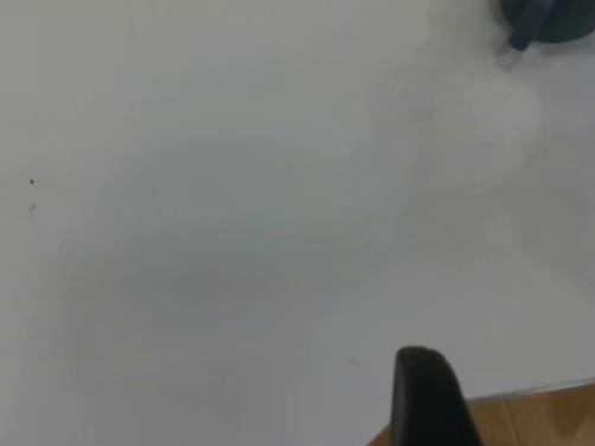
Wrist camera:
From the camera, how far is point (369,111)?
Roughly 575 millimetres

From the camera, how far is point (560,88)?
Roughly 593 millimetres

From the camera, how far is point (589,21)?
Roughly 563 millimetres

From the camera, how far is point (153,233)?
Roughly 521 millimetres

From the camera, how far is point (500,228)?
Roughly 536 millimetres

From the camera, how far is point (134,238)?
Roughly 519 millimetres

